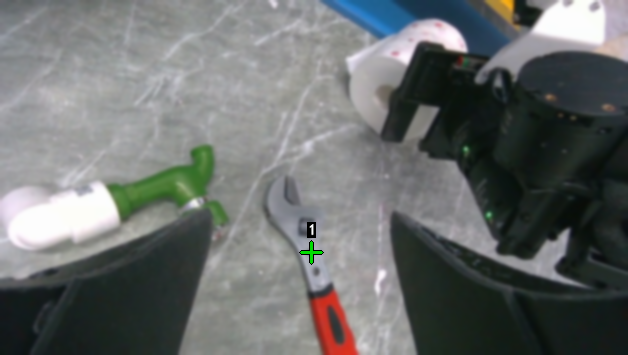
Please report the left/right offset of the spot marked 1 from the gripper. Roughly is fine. Right by 3 millimeters
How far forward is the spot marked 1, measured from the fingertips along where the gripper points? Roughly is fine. 71 millimeters
